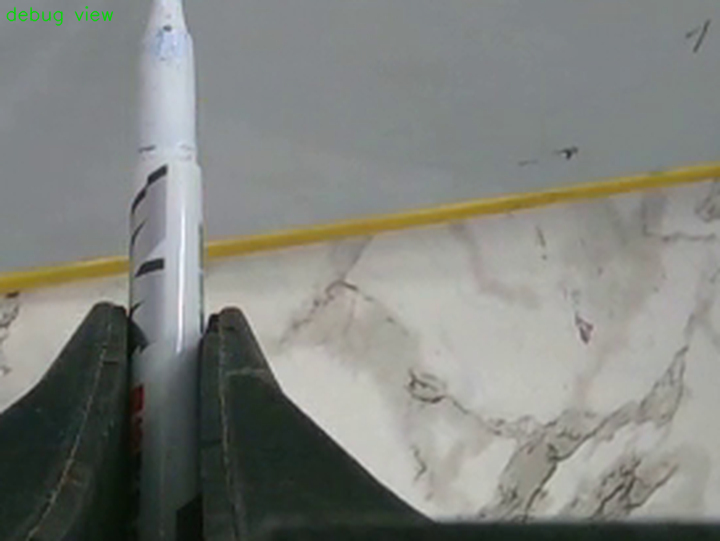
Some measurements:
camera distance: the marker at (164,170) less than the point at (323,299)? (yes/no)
Yes

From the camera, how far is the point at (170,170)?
~13.8cm

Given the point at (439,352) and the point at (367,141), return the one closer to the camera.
The point at (367,141)

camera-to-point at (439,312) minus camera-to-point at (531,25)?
~8.6cm

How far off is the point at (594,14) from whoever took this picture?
~21.8cm

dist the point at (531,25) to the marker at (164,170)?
~10.4cm

